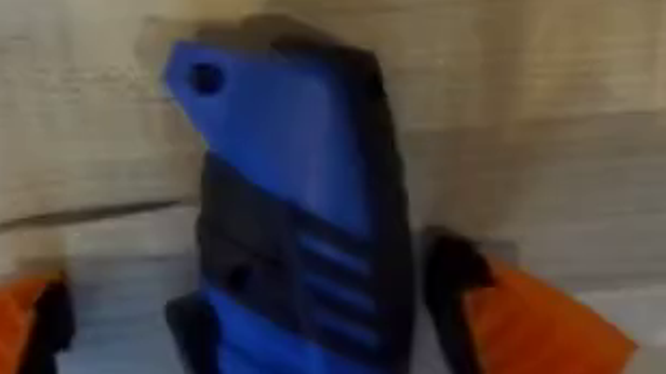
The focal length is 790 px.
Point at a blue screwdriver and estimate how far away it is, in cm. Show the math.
Location: (295, 368)
Edge pixels: (179, 349), (412, 340)
Span in the image = sqrt((412 - 179)^2 + (349 - 340)^2) = 233 px
Real span ≈ 5.9 cm
Distance from the camera = focal length * real span / span in the image = 790 * 5.9 / 233 = 20.0 cm
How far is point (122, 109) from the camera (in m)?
0.203
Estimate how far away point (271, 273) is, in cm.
18.8
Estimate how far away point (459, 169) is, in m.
0.212
